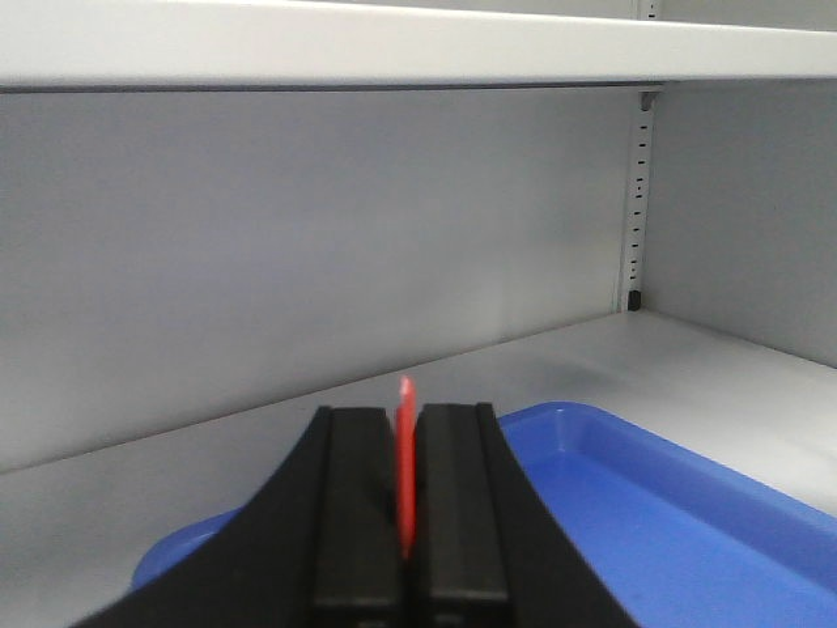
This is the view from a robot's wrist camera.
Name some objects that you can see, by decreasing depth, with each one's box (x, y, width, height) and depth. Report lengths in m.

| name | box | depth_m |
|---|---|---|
| blue plastic tray | [501, 402, 336, 226] | 0.385 |
| blue plastic tray | [131, 509, 108, 81] | 0.346 |

